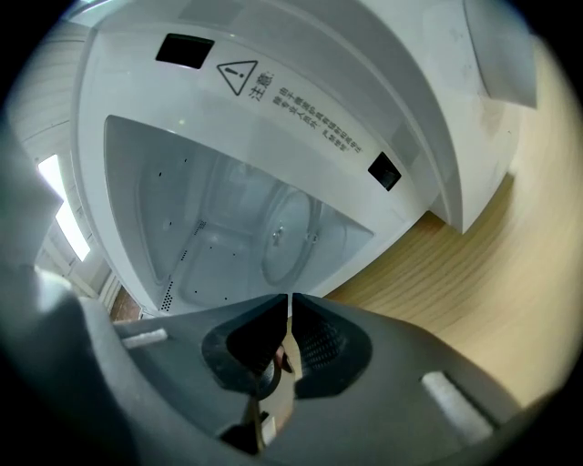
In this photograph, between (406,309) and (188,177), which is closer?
(406,309)

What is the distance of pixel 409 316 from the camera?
0.272 feet

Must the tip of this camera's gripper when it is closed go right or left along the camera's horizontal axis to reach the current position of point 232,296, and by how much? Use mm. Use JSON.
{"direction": "left", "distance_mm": 122}

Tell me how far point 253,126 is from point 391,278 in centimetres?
15.0

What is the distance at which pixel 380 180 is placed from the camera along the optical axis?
62mm

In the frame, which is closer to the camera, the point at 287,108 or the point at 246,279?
the point at 287,108

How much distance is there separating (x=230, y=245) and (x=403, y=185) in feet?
1.256

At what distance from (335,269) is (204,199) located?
1.062 feet

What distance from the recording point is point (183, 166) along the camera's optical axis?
17.1 centimetres

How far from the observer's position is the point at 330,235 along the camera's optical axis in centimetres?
14.4

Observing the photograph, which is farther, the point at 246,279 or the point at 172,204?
the point at 246,279

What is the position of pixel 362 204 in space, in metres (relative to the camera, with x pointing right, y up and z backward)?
(0.038, 0.014, -0.070)

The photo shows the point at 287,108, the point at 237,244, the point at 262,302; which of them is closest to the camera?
the point at 287,108

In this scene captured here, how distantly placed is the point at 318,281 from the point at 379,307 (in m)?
0.065

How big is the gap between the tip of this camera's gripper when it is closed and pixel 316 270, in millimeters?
52

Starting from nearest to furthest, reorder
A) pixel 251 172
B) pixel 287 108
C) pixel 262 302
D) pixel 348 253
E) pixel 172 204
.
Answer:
pixel 287 108 → pixel 262 302 → pixel 348 253 → pixel 172 204 → pixel 251 172

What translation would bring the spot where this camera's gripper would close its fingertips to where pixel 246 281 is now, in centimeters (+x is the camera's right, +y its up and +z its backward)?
(-10.3, -7.2, -20.4)

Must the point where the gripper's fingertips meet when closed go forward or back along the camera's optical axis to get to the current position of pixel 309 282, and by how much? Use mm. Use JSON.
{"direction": "forward", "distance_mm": 41}

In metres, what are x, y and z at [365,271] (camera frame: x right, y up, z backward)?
(0.079, -0.045, -0.134)

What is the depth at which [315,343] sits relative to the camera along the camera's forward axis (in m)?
0.073

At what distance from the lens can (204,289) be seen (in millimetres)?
240

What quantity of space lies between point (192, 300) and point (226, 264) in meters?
0.122

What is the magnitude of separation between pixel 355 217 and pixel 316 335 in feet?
0.253

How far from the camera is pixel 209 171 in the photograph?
0.827ft

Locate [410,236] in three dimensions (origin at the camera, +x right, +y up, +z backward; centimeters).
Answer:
(10.9, -0.6, -10.4)

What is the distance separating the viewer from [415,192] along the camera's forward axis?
69mm

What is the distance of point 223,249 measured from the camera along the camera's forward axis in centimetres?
33.9
